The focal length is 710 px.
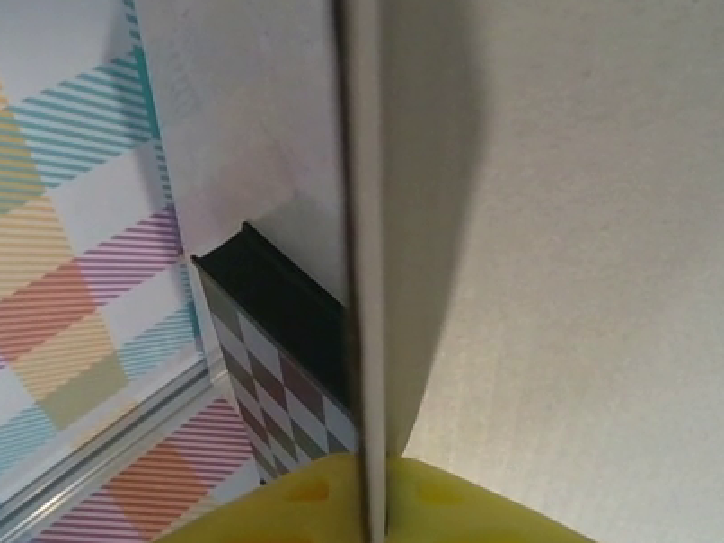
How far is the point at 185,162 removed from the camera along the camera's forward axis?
48.1 centimetres

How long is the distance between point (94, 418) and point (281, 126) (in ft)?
1.866

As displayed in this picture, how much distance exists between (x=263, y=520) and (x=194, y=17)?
0.324 metres

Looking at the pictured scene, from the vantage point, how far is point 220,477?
85.2 cm

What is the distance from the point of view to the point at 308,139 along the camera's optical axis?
333mm

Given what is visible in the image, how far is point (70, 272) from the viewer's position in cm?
58.8

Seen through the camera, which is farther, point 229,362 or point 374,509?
point 229,362

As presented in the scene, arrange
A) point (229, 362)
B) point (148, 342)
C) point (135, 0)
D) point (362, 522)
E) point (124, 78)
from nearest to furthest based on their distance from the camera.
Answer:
point (362, 522), point (135, 0), point (124, 78), point (229, 362), point (148, 342)

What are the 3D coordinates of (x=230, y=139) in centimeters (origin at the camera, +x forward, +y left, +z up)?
(40.2, 7.5, 7.6)

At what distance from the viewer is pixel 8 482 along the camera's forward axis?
2.494ft

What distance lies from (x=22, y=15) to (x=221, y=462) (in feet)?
1.968

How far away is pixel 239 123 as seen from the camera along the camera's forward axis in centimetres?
38.1

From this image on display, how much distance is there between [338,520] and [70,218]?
1.715 ft

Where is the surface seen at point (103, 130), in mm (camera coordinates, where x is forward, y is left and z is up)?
(502, 186, 102)

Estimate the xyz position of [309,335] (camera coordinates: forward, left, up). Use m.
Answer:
(0.403, 0.029, -0.036)

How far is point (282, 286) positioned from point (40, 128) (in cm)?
19.9

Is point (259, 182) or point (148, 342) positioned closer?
point (259, 182)

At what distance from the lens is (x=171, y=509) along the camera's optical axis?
32.56 inches

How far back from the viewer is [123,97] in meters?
0.492

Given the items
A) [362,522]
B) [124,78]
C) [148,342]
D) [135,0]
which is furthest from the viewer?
[148,342]

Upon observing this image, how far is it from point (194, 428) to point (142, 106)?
1.593 feet

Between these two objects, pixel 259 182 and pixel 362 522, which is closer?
pixel 362 522

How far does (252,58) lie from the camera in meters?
0.329
